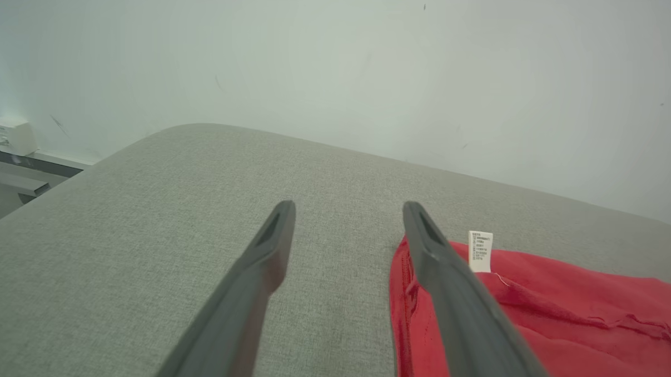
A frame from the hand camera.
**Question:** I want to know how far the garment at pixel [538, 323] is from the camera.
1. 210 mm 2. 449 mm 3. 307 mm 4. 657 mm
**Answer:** 1

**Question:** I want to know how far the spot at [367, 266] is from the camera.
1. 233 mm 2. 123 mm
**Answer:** 1

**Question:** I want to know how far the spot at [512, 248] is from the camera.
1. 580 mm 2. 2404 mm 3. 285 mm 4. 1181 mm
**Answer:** 3

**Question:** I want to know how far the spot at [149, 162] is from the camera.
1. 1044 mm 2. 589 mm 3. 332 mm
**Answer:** 3

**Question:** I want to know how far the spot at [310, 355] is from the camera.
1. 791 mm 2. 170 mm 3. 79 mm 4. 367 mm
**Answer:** 2

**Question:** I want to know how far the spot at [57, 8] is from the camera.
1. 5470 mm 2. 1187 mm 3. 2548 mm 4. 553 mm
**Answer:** 4

